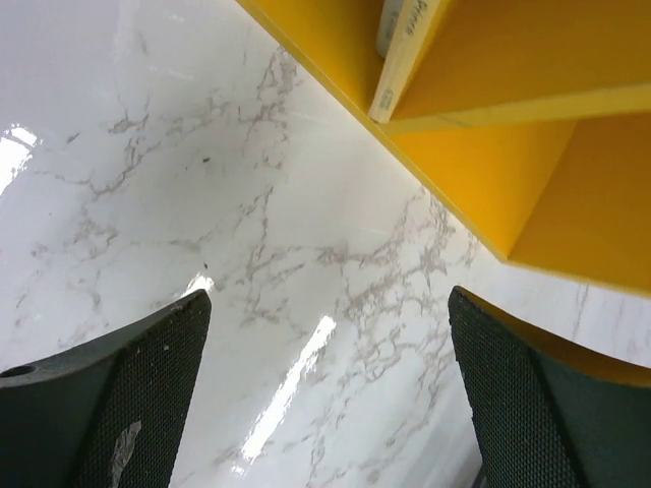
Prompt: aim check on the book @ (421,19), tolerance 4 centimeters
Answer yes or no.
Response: no

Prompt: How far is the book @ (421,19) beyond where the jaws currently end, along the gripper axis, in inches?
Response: That'd be 3.3 inches.

